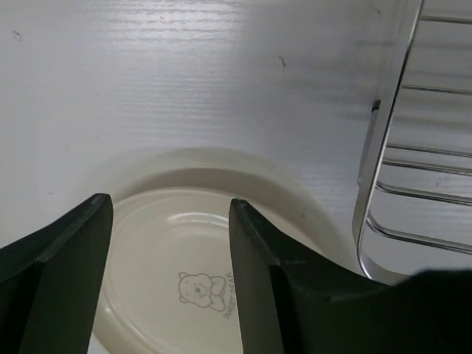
Q1. Using clock directions with 12 straight ahead, is the rack @ (374,158) nearer 9 o'clock or 3 o'clock for someone behind the camera facing the same way?
(A) 9 o'clock
(B) 3 o'clock
A1. B

Q2. If I pad the canvas so the rack @ (374,158) ends up centred, which side needs the extra padding, left or right?
(A) left
(B) right
A2. B

